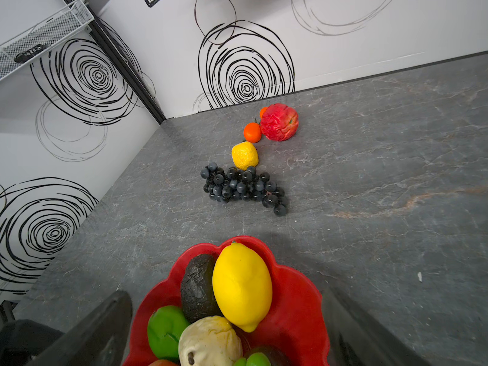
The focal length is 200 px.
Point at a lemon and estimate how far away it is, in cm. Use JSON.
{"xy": [242, 278], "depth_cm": 22.4}
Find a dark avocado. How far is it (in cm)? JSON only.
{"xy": [199, 301], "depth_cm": 24.9}
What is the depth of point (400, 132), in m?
0.327
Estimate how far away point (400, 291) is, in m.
0.215
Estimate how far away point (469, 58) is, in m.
0.354
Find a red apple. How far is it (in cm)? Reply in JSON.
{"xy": [280, 116], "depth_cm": 39.6}
